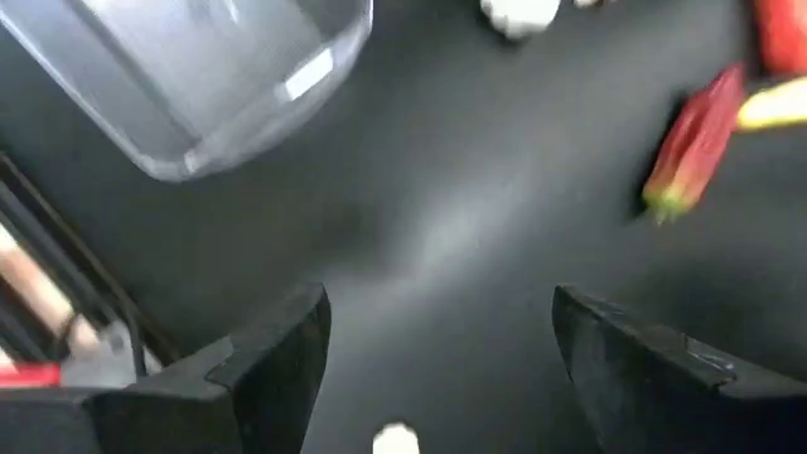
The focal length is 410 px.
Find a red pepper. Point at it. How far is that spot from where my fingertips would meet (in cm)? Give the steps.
Where the fingertips would meet: pixel (444, 302), depth ≈ 11.0 cm
Red pepper: pixel (696, 140), depth ≈ 33.5 cm
Ahead = object depth − fingertip depth = 33.5 − 11.0 = 22.5 cm
Right of the fingertips ≈ 23.0 cm
Down from the fingertips ≈ -9.4 cm
Distance = √(ahead² + right² + down²) = √(22.5² + 23.0² + (-9.4)²) = 33.5 cm
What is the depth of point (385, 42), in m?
0.330
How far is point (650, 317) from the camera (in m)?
0.377
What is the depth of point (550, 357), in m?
0.365
